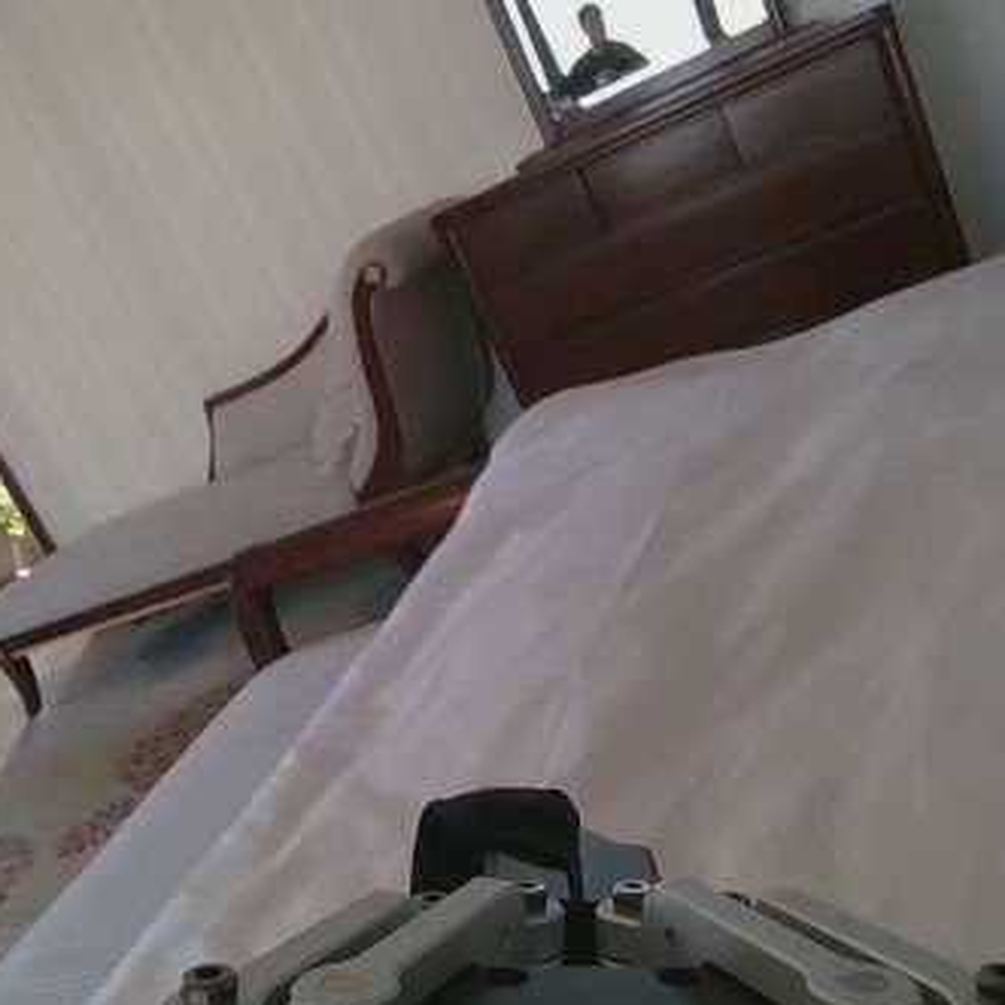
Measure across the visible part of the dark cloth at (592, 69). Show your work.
Real size ≈ 21.0 cm
Edge pixels: (560, 86), (634, 49)
Size in the image = √((634 - 560)² + (86 - 49)²) = 83 px
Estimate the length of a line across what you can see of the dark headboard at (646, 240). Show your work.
Real size ≈ 111.5 cm
Edge pixels: (481, 308), (926, 128)
Size in the image = √((926 - 481)² + (308 - 128)²) = 480 px
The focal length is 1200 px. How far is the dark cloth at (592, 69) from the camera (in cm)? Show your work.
Distance from the camera = focal length × real size / size in the image = 1200 × 21.0 / 83 = 303.6 cm
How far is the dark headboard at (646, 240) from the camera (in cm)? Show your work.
Distance from the camera = focal length × real size / size in the image = 1200 × 111.5 / 480 = 278.8 cm
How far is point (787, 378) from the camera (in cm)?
117.2
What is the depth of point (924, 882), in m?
0.48
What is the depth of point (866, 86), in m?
2.57
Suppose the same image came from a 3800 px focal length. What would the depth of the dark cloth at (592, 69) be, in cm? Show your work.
Distance from the camera = focal length × real size / size in the image = 3800 × 21.0 / 83 = 961.4 cm
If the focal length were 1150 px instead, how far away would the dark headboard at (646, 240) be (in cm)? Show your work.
Distance from the camera = focal length × real size / size in the image = 1150 × 111.5 / 480 = 267.1 cm
